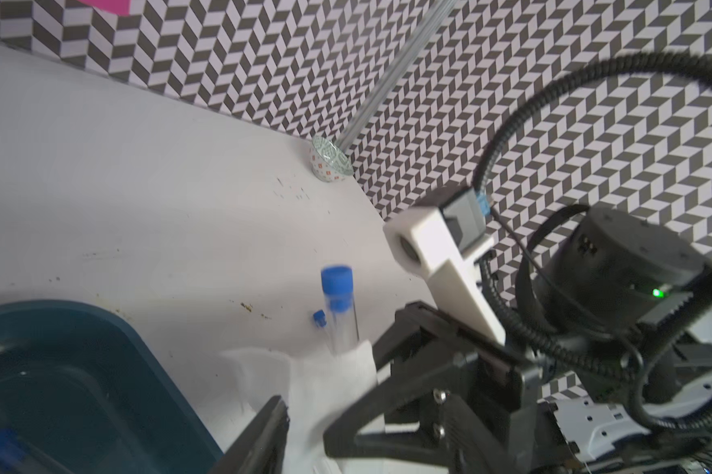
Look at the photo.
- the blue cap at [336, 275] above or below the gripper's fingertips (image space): above
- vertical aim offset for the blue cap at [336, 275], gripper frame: 1.1 cm up
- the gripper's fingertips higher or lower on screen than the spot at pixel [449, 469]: higher
